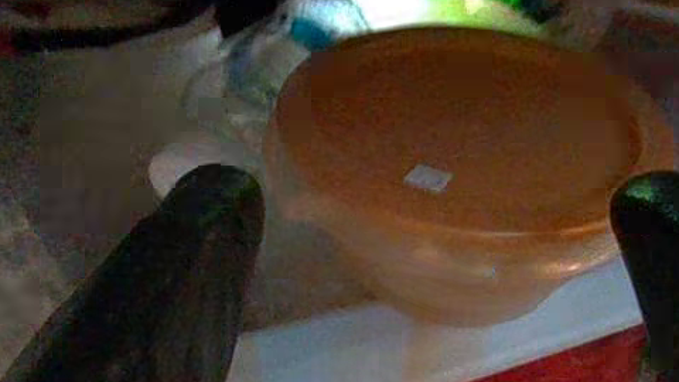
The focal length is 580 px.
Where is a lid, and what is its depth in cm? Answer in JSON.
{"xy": [473, 133], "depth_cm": 17.3}
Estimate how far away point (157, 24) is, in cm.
30.9
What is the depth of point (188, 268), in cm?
6.9
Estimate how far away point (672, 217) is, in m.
0.085
